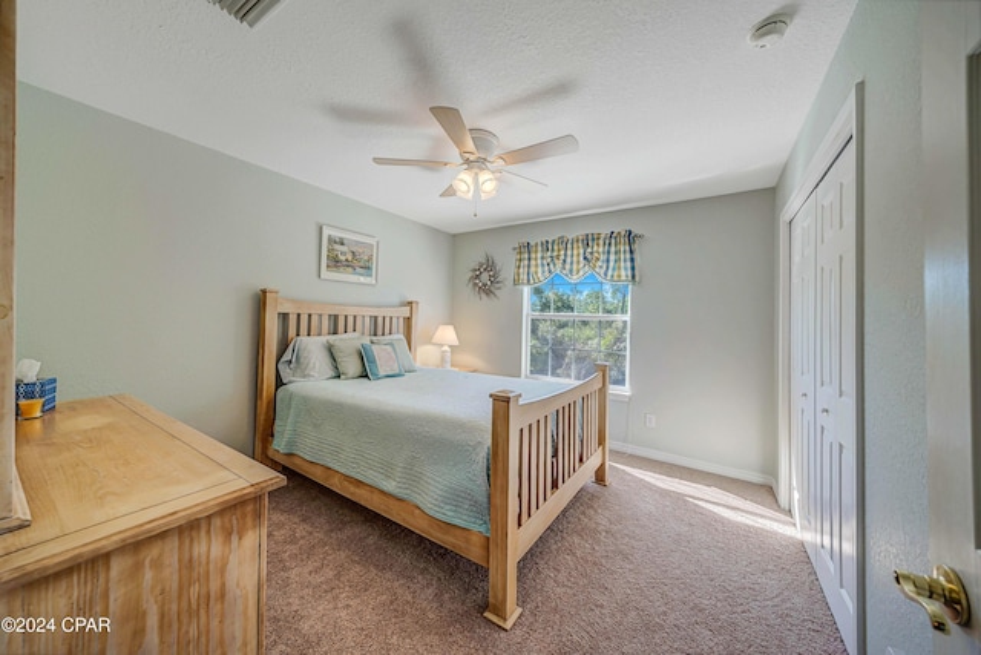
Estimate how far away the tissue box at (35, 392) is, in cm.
133.3
